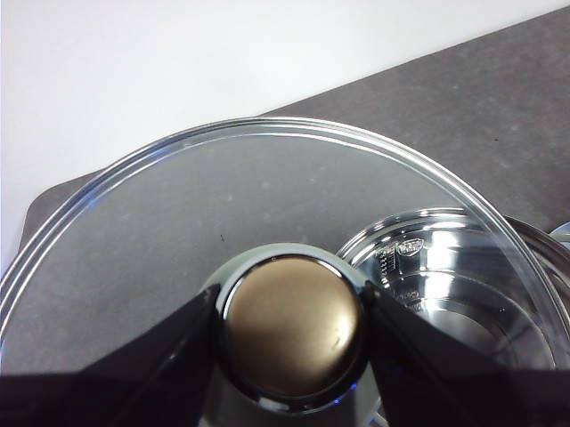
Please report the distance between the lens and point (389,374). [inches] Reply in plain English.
From the lens, point (389,374) is about 4.1 inches away.

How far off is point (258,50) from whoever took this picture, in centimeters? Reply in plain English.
The estimated depth of point (258,50) from the camera is 72.9 centimeters.

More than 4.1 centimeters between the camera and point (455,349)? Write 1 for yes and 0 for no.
1

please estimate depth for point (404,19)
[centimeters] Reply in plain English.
Point (404,19) sits 77.3 centimeters from the camera.

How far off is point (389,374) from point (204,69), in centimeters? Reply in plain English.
distance from point (204,69) to point (389,374) is roughly 70.9 centimeters

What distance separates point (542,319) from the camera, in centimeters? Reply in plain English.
The estimated depth of point (542,319) from the camera is 18.0 centimeters.

